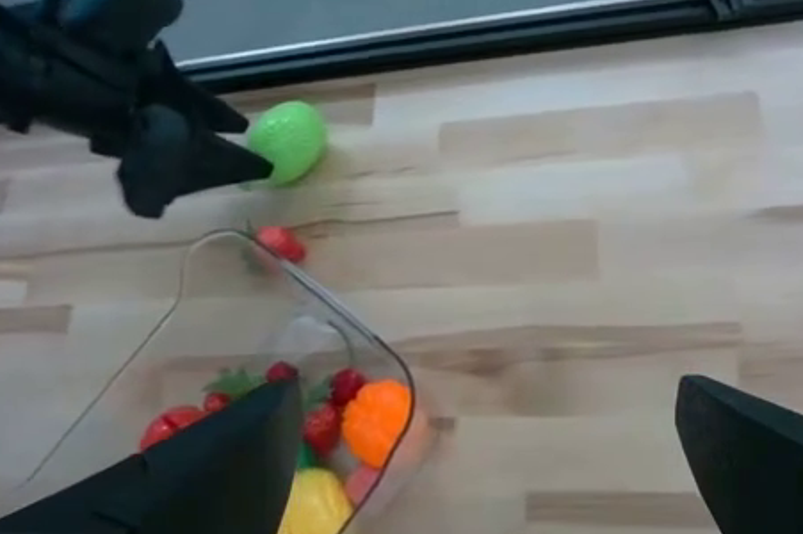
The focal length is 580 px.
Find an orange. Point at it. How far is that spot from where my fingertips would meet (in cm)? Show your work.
Where the fingertips would meet: at (509, 401), depth ~ 10.9 cm
Orange: at (376, 413), depth ~ 34.7 cm
Ahead = object depth - fingertip depth = 34.7 - 10.9 = 23.8 cm
Right of the fingertips ~ -5.6 cm
Down from the fingertips ~ 4.8 cm
Straight-line distance = sqrt(ahead**2 + right**2 + down**2) = sqrt(23.8**2 + (-5.6)**2 + 4.8**2) = 24.9 cm
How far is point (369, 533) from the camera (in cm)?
36.6
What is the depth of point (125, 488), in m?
0.064
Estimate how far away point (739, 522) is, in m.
0.090
